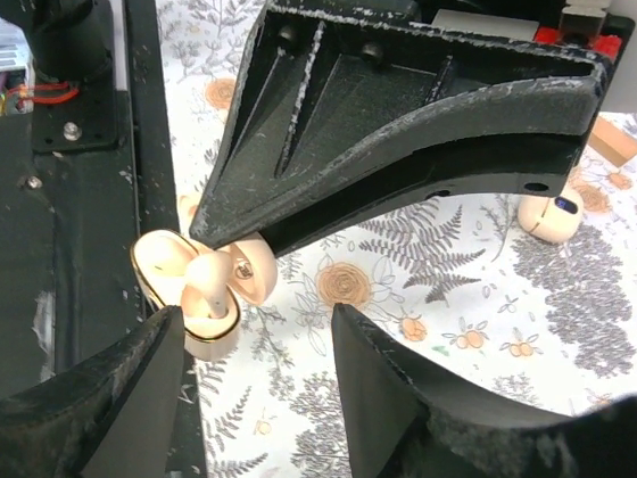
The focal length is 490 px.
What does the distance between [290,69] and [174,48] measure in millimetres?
359

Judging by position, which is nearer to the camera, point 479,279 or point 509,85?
point 509,85

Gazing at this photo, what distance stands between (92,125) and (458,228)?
315mm

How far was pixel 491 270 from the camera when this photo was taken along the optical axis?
15.58 inches

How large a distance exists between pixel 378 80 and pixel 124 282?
255 millimetres

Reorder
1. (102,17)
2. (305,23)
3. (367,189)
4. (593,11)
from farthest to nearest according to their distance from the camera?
(102,17) > (367,189) > (305,23) > (593,11)

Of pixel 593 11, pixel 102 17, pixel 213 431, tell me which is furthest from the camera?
pixel 102 17

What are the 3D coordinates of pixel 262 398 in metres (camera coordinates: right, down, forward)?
(-0.037, 0.104, 0.316)

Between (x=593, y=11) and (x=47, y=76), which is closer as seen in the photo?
(x=593, y=11)

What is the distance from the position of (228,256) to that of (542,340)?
0.288m

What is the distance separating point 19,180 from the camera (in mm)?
364

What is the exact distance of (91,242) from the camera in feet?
1.151

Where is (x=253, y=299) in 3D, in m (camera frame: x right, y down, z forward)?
(-0.023, 0.021, 0.168)

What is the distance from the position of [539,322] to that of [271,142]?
11.56 inches

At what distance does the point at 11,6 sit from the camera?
343 mm

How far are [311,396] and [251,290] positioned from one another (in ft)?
0.582

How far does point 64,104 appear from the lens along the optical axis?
0.406 metres

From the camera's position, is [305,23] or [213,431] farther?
[213,431]

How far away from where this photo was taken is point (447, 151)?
17.6 centimetres

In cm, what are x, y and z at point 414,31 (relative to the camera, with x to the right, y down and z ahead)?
(2.6, -5.7, 14.0)

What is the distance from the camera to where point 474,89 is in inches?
5.23

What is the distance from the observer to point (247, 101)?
16.5cm

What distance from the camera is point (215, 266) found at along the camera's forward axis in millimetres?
159
